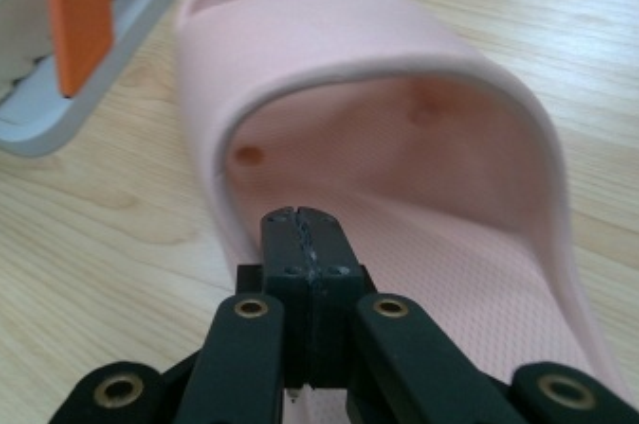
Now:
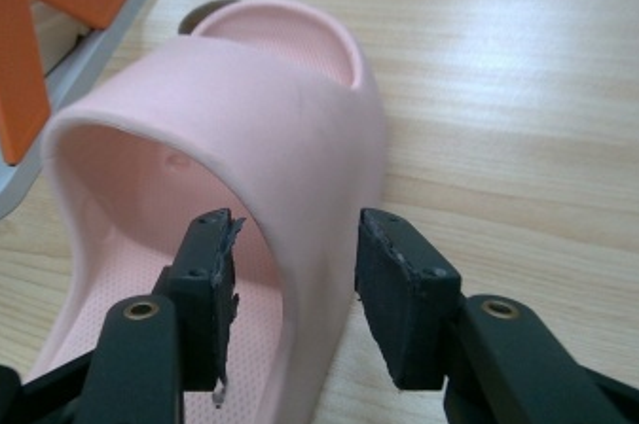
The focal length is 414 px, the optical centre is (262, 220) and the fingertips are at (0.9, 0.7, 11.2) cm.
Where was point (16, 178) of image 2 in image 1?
[70, 113]
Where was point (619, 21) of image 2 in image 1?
out of view
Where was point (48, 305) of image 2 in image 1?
[89, 257]
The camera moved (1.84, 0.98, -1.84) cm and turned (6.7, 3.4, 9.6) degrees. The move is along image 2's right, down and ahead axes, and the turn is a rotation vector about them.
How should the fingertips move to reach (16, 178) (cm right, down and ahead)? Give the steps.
In image 1: (70, 113)
Lens distortion: small
With the camera's turn undone = (70, 113) rotated by (-6.7, -3.4, -9.6) degrees = (32, 196)
Disparity in y = 196 − 178 = 18 px
Pixels from centre = 196 − 220 = -24 px
Depth = (focal length × move down − pixels from centre × move ahead) ÷ disparity = (414 × 0.98 − (-24) × (-1.84)) ÷ 18 = (405.72 − 44.16) ÷ 18 = 361.56 ÷ 18 = 20.1 cm
Right of the camera ≈ -12.1 cm
Down from the camera ≈ -2.1 cm
From the fingertips = (right, down, depth) − fingertips = (-12.1, -2.1, 20.1) − (0.9, 0.7, 11.2) = (-13.0, -2.8, 8.9) cm
Between the fingers? no
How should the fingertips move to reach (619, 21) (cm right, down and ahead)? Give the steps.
In image 1: out of view, so can't triangulate
Estimated depth ≈ 19.7 cm
Right of the camera ≈ 17.1 cm
Down from the camera ≈ -9.6 cm
From the fingertips = (right, down, depth) − fingertips = (17.1, -9.6, 19.7) − (0.9, 0.7, 11.2) = (16.2, -10.3, 8.5) cm
Between the fingers? no
